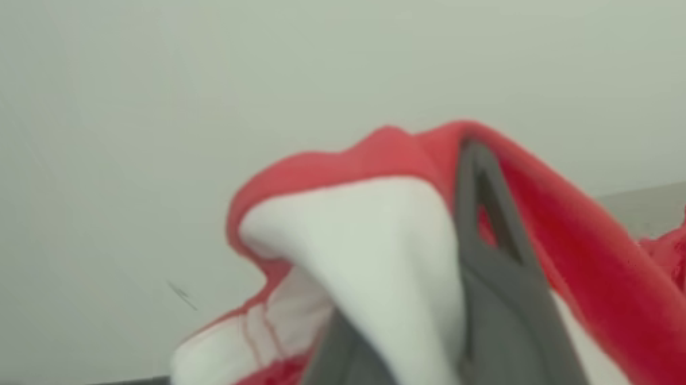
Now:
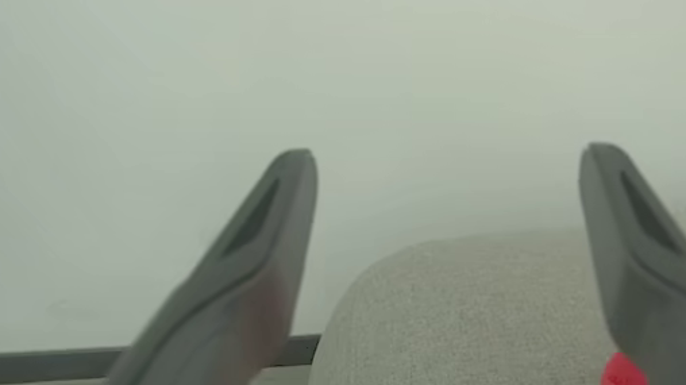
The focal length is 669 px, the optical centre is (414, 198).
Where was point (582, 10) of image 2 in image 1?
[645, 20]
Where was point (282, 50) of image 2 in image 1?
[407, 87]
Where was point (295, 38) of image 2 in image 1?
[415, 76]
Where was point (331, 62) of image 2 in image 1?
[445, 92]
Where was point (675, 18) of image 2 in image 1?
out of view
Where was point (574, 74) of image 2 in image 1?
[647, 75]
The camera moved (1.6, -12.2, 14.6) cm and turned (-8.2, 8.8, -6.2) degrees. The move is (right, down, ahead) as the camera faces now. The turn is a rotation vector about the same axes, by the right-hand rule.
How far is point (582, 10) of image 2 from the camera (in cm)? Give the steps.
In image 1: (645, 20)
Lens distortion: small
Corrected for the turn = (645, 20) rotated by (8.2, -8.8, 6.2) degrees = (566, -56)
Parallax in y = -56 − 10 = -66 px
Pixels from centre = -56 − 198 = -254 px
Depth = (focal length × move down − pixels from centre × move ahead) / parallax = (669 × (-12.2) − (-254) × 14.6) / (-66) = (-8161.8 − (-3708.4)) / (-66) = -4453.4 / (-66) = 67.5 cm
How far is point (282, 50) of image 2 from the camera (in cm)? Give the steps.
In image 1: (407, 87)
Lens distortion: small
Corrected for the turn = (407, 87) rotated by (8.2, -8.8, 6.2) degrees = (319, -22)
Parallax in y = -22 − 50 = -72 px
Pixels from centre = -22 − 198 = -220 px
Depth = (focal length × move down − pixels from centre × move ahead) / parallax = (669 × (-12.2) − (-220) × 14.6) / (-72) = (-8161.8 − (-3212)) / (-72) = -4949.8 / (-72) = 68.7 cm
